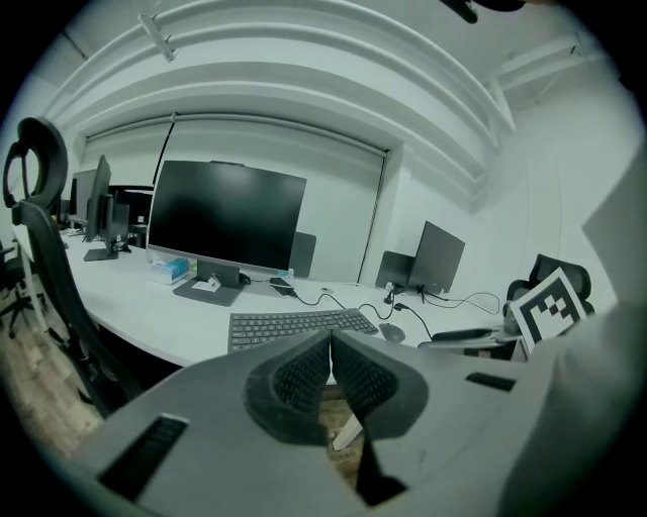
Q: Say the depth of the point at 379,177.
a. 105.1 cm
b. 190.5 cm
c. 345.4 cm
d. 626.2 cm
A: a
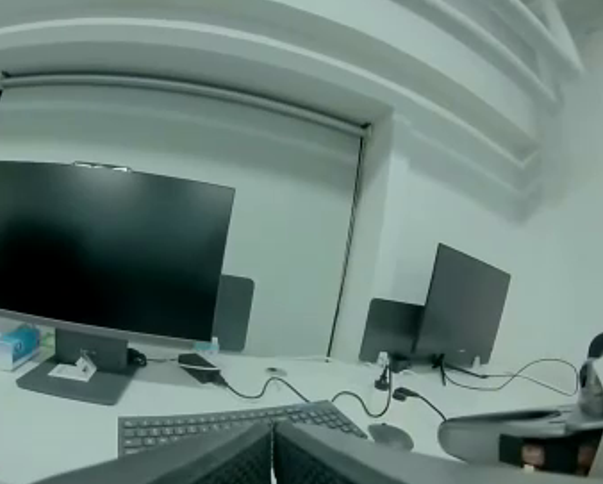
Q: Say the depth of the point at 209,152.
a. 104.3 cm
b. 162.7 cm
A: a
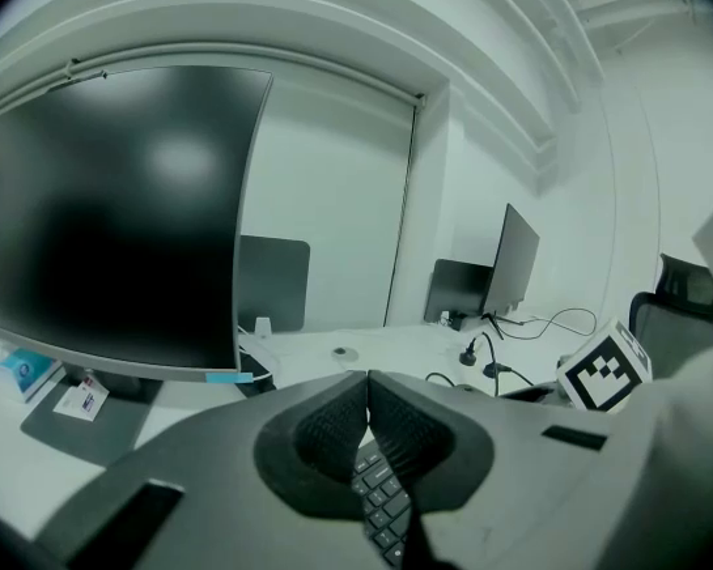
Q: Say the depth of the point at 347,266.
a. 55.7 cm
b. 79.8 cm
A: b
